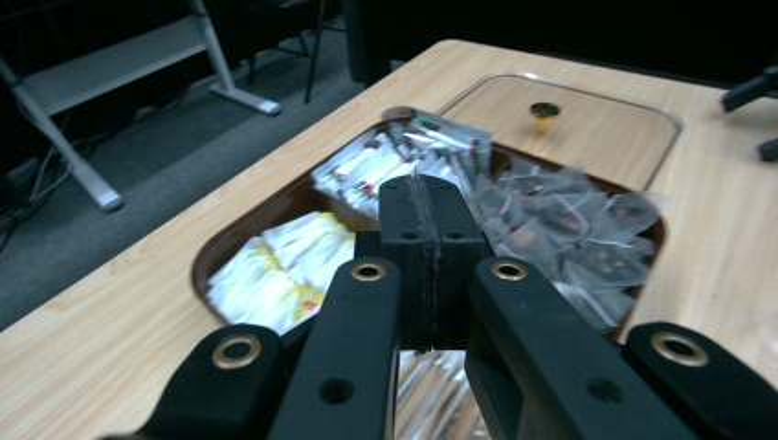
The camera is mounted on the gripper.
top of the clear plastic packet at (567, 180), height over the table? About 7.5 centimetres.
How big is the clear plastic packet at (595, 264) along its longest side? About 4.7 centimetres.
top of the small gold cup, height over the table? About 3.4 centimetres.
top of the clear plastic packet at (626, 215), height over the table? About 7.1 centimetres.
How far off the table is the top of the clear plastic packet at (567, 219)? About 7.2 centimetres.
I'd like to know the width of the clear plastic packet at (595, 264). About 2.7 centimetres.
